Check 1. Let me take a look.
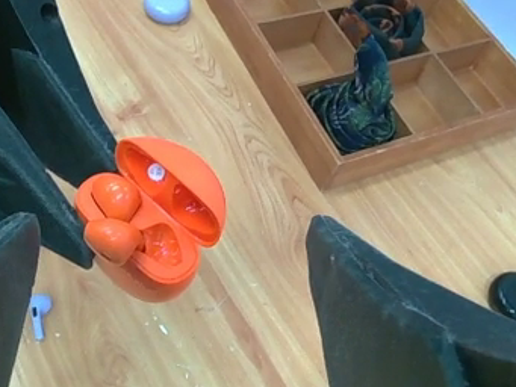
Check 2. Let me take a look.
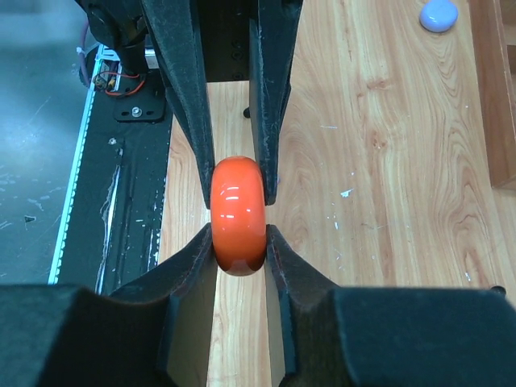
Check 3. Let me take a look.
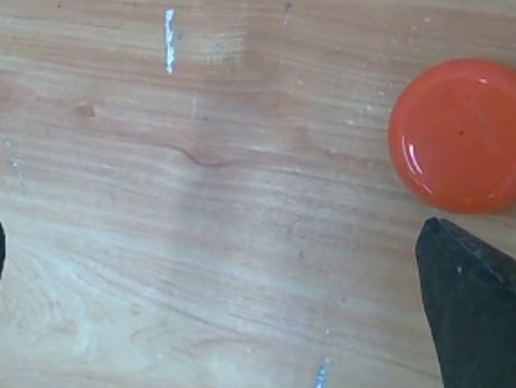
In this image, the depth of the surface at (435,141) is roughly 0.22 m.
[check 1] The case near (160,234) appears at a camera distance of 0.19 m.
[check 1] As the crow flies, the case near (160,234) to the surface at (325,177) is 0.36 m.
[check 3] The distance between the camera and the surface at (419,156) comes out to 0.22 m.
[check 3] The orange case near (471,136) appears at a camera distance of 0.22 m.
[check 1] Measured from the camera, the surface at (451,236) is 0.56 m away.
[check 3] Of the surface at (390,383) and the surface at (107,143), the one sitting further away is the surface at (107,143).
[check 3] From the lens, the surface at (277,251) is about 0.26 m away.
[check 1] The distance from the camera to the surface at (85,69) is 0.56 m.
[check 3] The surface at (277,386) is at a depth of 0.26 m.
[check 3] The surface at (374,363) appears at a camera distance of 0.25 m.
